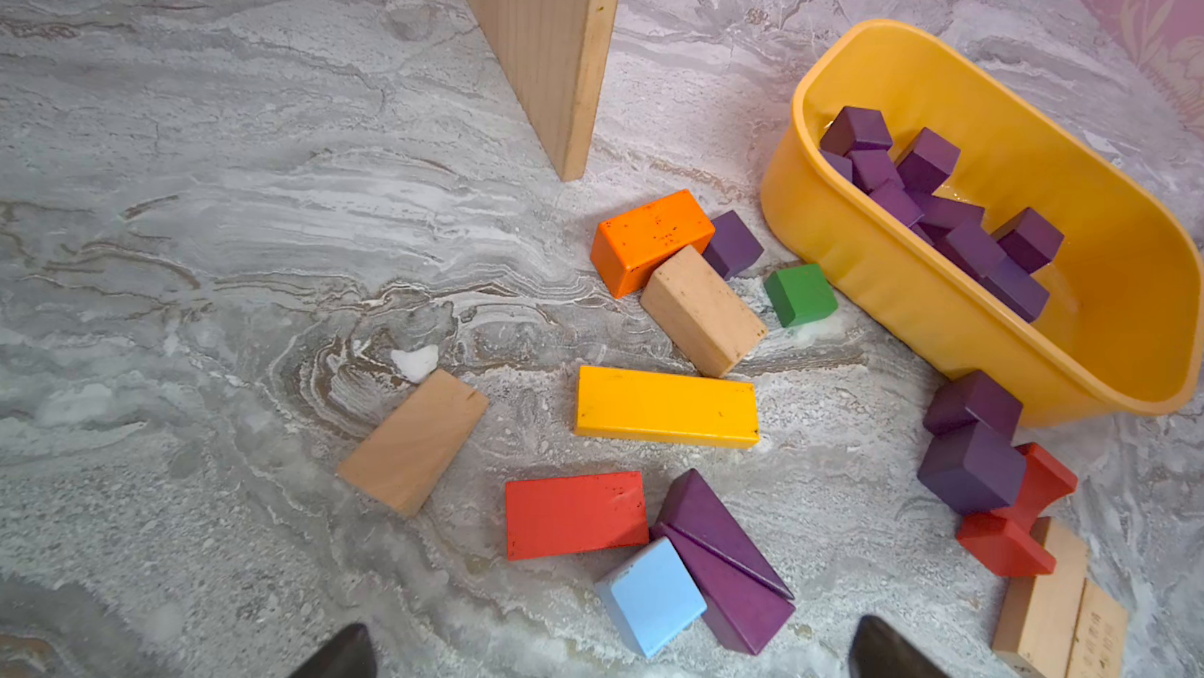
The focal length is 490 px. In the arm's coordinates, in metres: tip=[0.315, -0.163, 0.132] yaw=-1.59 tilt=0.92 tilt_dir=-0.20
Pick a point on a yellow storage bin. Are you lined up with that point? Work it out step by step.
Yellow storage bin: pixel (866, 264)
Where the gripper would land if lowered vertically: (550, 621)
Offset right in the image: about 0.161 m
Offset up in the image: about 0.163 m
Image right, in the arm's axes = (cos(yaw), sin(yaw)) = (cos(-1.59), sin(-1.59)) = (-0.019, -1.000)
Image up, in the arm's axes = (-sin(yaw), cos(yaw)) = (1.000, -0.019)
Move = offset right * image right + offset up * image up = 0.161 * (-0.019, -1.000) + 0.163 * (1.000, -0.019) = (0.160, -0.164) m
New position = tip + move = (0.315, -0.163) + (0.160, -0.164) = (0.475, -0.327) m
Length of the move = sqrt(0.160^2 + (-0.164)^2) = 0.229 m
Lined up (within 0.02 m)? 0.229 >= 0.02, so no
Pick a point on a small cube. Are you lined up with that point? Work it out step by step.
Small cube: pixel (732, 242)
Where the gripper would land if lowered vertically: (550, 621)
Offset right in the image: about 0.095 m
Offset up in the image: about 0.183 m
Image right, in the arm's axes = (cos(yaw), sin(yaw)) = (cos(-1.59), sin(-1.59)) = (-0.019, -1.000)
Image up, in the arm's axes = (-sin(yaw), cos(yaw)) = (1.000, -0.019)
Move = offset right * image right + offset up * image up = 0.095 * (-0.019, -1.000) + 0.183 * (1.000, -0.019) = (0.181, -0.098) m
New position = tip + move = (0.315, -0.163) + (0.181, -0.098) = (0.496, -0.261) m
Length of the move = sqrt(0.181^2 + (-0.098)^2) = 0.206 m
Lined up (within 0.02 m)? 0.206 >= 0.02, so no
